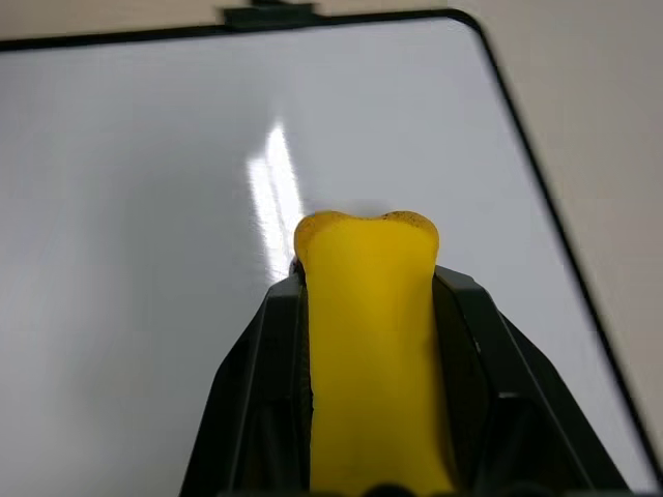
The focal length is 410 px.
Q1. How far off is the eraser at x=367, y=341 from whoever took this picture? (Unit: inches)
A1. 3.2 inches or so.

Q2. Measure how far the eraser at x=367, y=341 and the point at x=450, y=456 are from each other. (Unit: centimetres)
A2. About 2.5 centimetres, straight-line.

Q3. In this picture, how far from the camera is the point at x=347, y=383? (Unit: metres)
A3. Roughly 0.079 metres.

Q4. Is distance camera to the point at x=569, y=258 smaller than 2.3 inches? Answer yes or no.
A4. No

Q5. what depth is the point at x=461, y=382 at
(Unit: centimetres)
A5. Estimated at 7.4 centimetres.

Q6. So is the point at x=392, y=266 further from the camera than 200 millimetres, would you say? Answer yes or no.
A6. No

